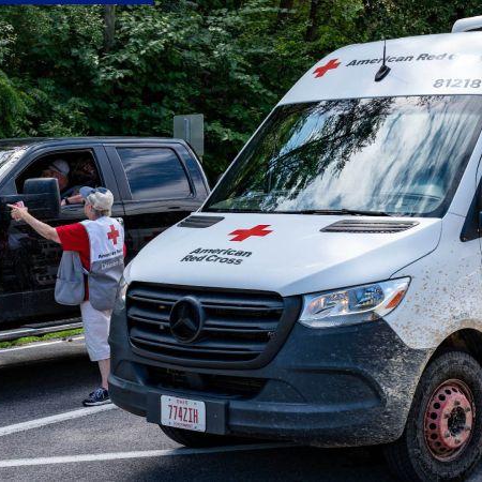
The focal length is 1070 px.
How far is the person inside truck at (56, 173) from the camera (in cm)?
897.7
